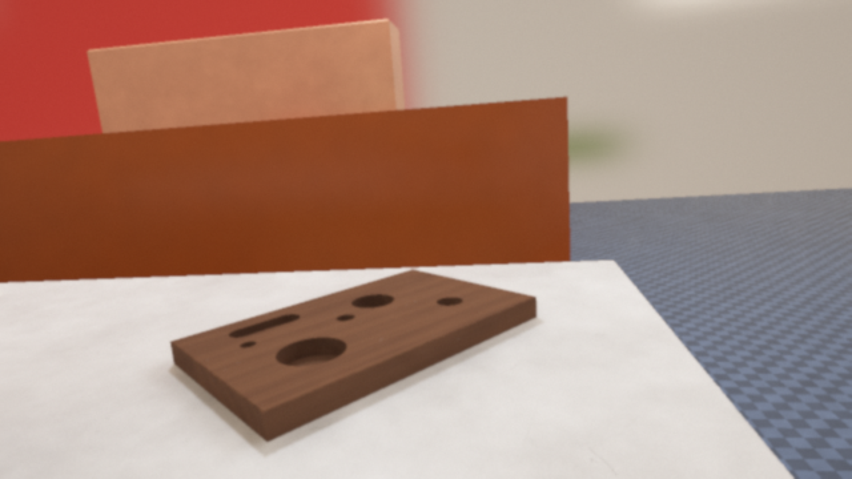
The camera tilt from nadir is 78 deg.
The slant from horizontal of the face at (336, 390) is 89 deg.
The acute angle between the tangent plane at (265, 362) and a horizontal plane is 0 deg.
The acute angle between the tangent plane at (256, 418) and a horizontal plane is 89 deg.
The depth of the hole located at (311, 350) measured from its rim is 1.0 centimetres.
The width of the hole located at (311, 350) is 3.3 centimetres.
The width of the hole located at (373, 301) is 2.6 centimetres.
